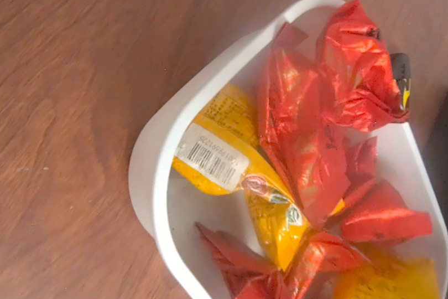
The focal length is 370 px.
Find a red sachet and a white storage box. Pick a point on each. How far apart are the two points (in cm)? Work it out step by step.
Red sachet: pixel (351, 51), depth ≈ 18.5 cm
White storage box: pixel (156, 185), depth ≈ 14.5 cm
Gap across the image ≈ 10.5 cm
Depth gap = 18.5 − 14.5 = 4.0 cm
Total distance = √(gap across the image² + depth gap²) = √(10.5² + 4.0²) = 11.2 cm
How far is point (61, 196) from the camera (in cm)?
18.7
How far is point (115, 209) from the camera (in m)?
0.20
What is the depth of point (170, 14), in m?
0.22
